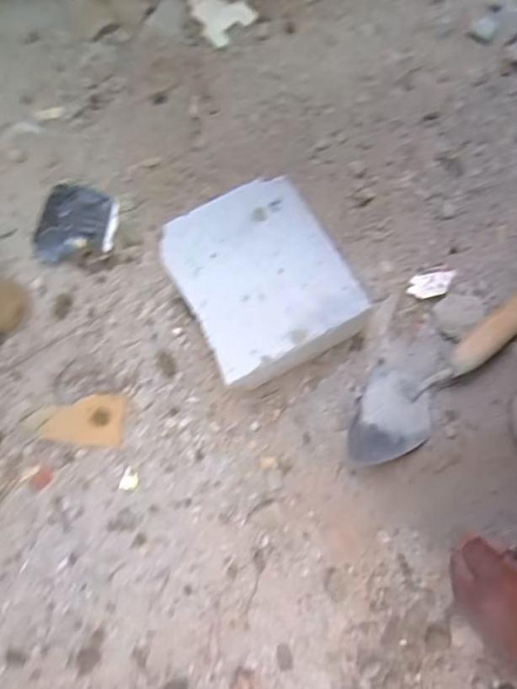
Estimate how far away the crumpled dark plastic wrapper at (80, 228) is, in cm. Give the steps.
Endpoints: (37, 224), (118, 224)
Real size ≈ 10.4 cm
Apparent size = 118 − 37 = 81 px
Focal length ≈ 500 px
Depth = focal length × real size ÷ apparent size = 500 × 10.4 ÷ 81 = 64.2 cm
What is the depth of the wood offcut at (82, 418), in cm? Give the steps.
Endpoints: (40, 426), (122, 428)
Real size ≈ 9.1 cm
Apparent size = √((122 − 40)² + (428 − 426)²) = 82 px
Depth = focal length × real size ÷ apparent size = 500 × 9.1 ÷ 82 = 55.5 cm
